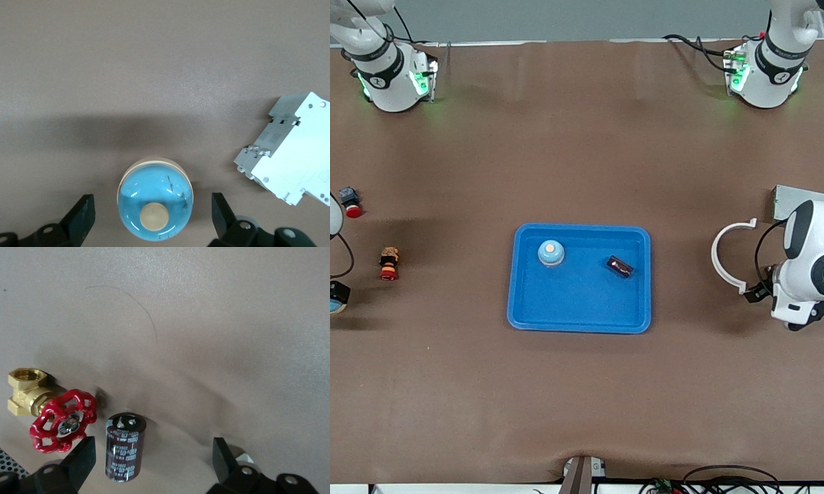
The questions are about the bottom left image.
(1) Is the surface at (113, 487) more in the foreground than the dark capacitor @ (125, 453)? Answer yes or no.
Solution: No
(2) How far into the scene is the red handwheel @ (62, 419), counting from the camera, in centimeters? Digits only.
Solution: 13.2
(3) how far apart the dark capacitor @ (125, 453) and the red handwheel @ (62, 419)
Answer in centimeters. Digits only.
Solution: 5.0
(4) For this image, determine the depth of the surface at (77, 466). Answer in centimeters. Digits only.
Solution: 12.2
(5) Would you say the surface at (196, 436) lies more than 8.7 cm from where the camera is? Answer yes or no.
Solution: Yes
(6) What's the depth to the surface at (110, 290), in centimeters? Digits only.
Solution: 14.0
